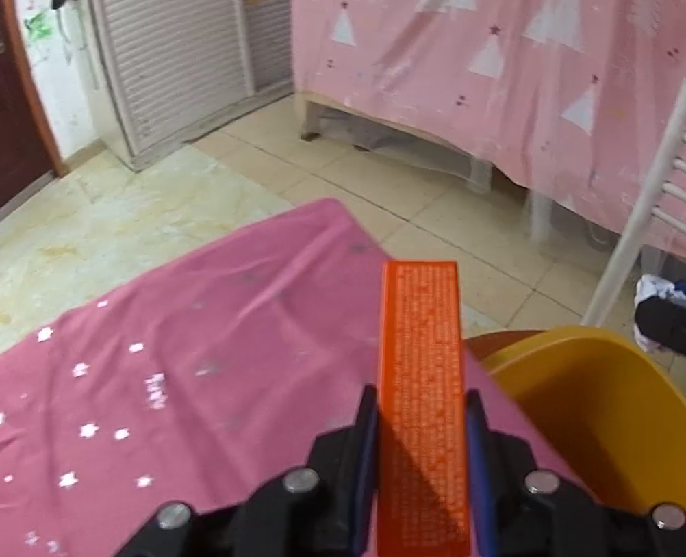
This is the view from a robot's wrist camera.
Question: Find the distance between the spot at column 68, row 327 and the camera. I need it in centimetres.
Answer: About 25.8 centimetres

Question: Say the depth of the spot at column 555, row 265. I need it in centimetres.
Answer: About 127.9 centimetres

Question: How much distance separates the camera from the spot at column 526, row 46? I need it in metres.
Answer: About 1.046 metres

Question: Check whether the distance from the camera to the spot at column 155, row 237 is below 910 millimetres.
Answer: Nope

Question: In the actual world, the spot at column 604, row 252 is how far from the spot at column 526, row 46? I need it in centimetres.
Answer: About 74.0 centimetres

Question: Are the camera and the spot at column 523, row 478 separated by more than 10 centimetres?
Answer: Nope

